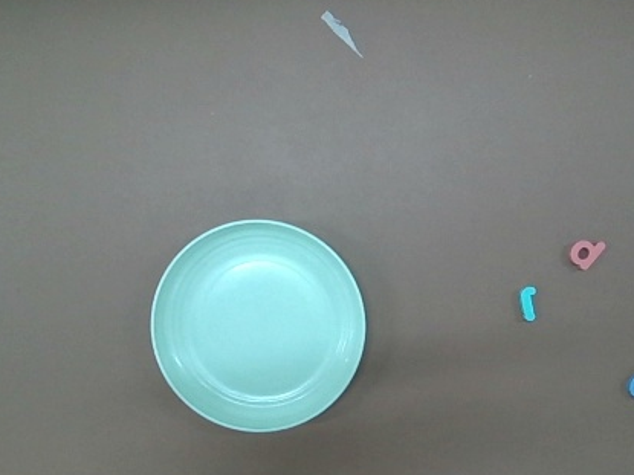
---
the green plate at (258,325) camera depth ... 561 millimetres
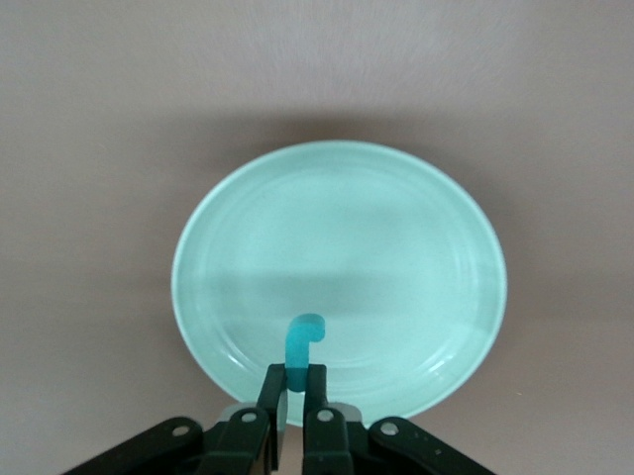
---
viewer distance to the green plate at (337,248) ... 234 millimetres
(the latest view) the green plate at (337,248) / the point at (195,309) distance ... 95 millimetres
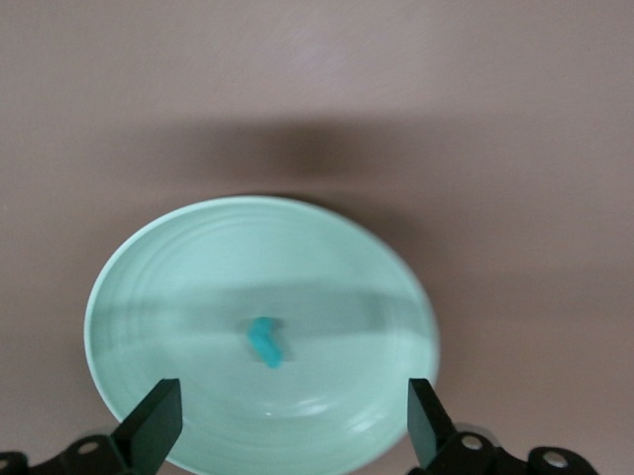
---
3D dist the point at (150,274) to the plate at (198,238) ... 35 millimetres
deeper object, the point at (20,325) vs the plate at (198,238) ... The point at (20,325)
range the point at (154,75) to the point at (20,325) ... 179 millimetres
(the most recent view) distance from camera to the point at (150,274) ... 211 millimetres
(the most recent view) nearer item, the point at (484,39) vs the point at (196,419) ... The point at (484,39)
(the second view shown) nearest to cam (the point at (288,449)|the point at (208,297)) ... The point at (208,297)
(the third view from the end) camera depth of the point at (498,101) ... 565 millimetres
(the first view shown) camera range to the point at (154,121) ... 573 millimetres
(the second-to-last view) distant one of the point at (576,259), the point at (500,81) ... The point at (576,259)
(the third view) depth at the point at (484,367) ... 251 millimetres
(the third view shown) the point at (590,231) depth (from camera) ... 218 millimetres
